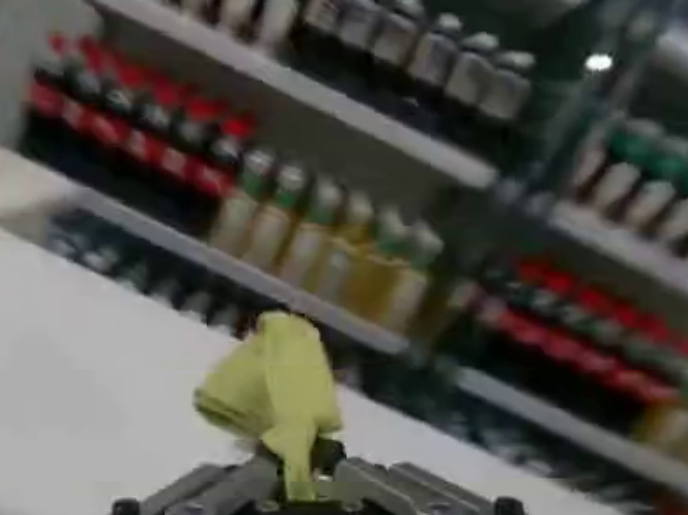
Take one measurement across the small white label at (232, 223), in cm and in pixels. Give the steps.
Real size: about 11.2 cm
Edges: (223, 248), (244, 194)
Apparent size = sqrt((244 - 223)^2 + (248 - 194)^2) = 58 px
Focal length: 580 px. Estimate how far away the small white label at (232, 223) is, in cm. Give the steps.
Depth = focal length * real size / apparent size = 580 * 11.2 / 58 = 112.0 cm
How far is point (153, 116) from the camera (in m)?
1.083
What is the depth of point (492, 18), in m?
1.234
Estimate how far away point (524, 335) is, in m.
1.148
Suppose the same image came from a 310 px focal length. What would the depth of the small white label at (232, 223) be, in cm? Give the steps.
Depth = focal length * real size / apparent size = 310 * 11.2 / 58 = 59.9 cm
